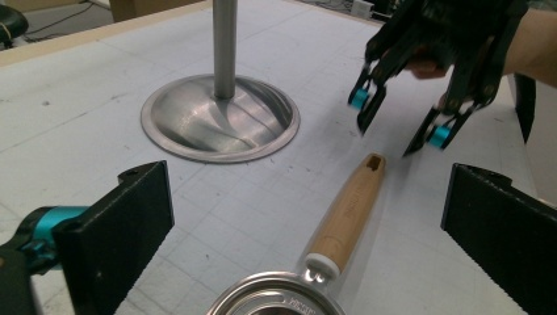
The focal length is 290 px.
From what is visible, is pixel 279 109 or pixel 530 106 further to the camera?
pixel 530 106

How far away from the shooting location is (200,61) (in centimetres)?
35.7

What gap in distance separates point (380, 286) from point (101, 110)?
26.4 cm

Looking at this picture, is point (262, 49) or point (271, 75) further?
point (262, 49)

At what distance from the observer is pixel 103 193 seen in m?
0.189

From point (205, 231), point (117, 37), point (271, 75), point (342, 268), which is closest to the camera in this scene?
point (342, 268)

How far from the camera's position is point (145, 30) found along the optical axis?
1.326ft

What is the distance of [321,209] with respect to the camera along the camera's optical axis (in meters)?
0.204

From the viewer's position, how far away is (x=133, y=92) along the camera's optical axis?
11.16 inches

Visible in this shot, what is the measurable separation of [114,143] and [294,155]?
14.6 centimetres

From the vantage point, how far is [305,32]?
49.1cm

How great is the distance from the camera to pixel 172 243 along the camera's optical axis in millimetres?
168

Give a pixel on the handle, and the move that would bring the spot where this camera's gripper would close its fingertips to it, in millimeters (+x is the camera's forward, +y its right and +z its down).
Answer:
[348, 214], offset (64, 34, 28)

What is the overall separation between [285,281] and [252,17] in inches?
19.02

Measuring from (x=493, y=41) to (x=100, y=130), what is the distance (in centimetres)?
30.4

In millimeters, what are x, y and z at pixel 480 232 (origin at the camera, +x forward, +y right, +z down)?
(79, 57, 21)

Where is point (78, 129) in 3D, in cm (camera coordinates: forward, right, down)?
(23.3, -16.5, -2.3)

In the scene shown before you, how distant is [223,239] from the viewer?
17.5cm
